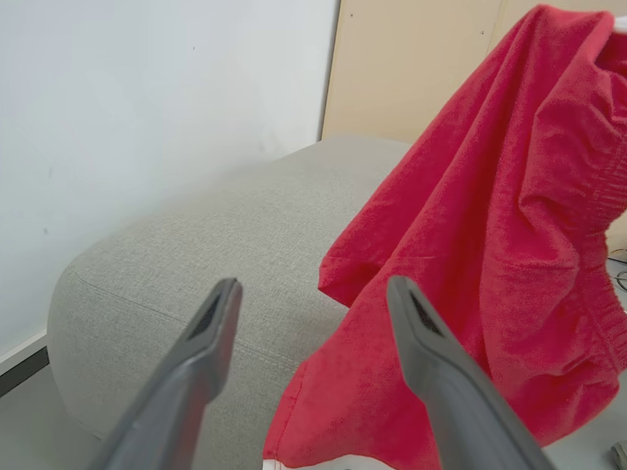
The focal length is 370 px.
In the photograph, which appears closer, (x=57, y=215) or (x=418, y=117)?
(x=57, y=215)

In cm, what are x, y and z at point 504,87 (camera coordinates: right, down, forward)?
(9.6, -7.4, 18.8)

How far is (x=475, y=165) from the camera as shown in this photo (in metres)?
0.20

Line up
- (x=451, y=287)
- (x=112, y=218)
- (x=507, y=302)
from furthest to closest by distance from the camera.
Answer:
(x=112, y=218) → (x=451, y=287) → (x=507, y=302)

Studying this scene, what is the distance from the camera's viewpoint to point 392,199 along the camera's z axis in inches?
9.86

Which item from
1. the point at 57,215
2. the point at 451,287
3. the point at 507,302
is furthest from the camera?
the point at 57,215

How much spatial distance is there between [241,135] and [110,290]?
31.43 inches

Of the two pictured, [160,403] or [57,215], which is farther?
[57,215]

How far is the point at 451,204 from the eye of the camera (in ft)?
0.67

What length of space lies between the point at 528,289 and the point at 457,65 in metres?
1.46

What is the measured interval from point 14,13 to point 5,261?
1.184 ft

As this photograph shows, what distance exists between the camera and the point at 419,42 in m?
1.41

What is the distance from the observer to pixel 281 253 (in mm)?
446

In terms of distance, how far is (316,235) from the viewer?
1.588ft

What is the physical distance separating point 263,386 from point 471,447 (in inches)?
11.84

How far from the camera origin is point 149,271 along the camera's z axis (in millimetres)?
407

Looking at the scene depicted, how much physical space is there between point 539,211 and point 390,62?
145.6 cm

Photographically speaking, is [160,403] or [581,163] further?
[581,163]

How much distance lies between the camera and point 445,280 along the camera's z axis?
8.40 inches

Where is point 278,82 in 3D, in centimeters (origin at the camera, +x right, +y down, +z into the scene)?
(-11.5, -49.9, 122.2)

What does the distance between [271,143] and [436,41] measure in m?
0.73

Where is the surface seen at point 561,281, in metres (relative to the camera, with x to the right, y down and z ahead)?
(0.118, 0.022, 0.172)

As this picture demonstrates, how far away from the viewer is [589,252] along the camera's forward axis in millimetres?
176
